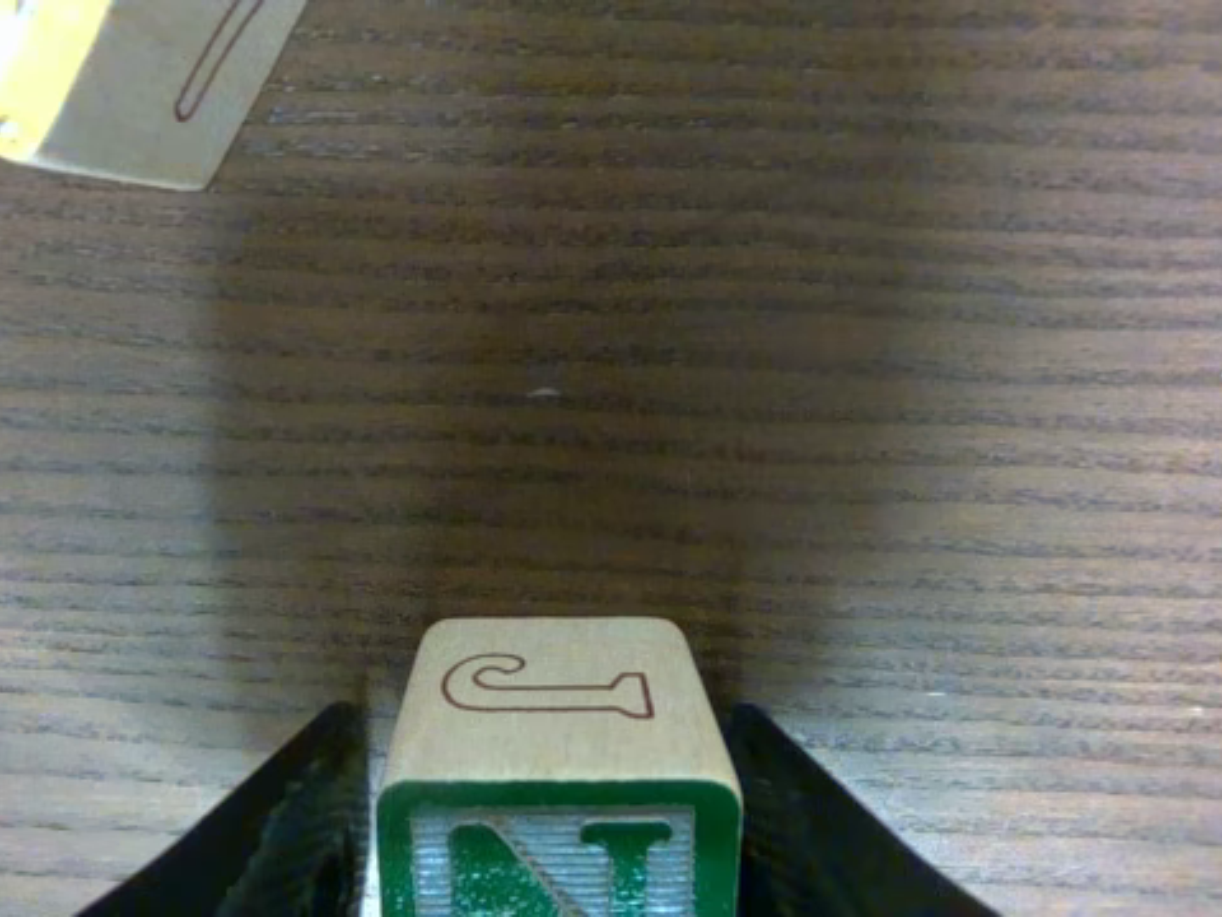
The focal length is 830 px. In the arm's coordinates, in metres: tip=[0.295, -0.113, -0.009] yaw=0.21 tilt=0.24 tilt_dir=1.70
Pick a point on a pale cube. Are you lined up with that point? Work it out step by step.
Pale cube: at (95, 92)
Where the gripper would land: (525, 739)
Gap right in the picture ≈ -0.030 m
Gap up in the picture ≈ 0.065 m
Picture right, in the arm's axes = (cos(yaw), sin(yaw)) = (cos(0.21), sin(0.21)) = (0.978, 0.208)
Picture up, in the arm's axes = (-sin(yaw), cos(yaw)) = (-0.208, 0.978)
Move = gap right · picture right + gap up · picture up = -0.030 · (0.978, 0.208) + 0.065 · (-0.208, 0.978) = (-0.043, 0.057) m
Goal = tip + move = (0.295, -0.113) + (-0.043, 0.057) = (0.252, -0.056) m
Distance to move = √((-0.043)² + 0.057²) = 0.071 m
Lined up (within 0.02 m)? 0.071 ≥ 0.02, so no
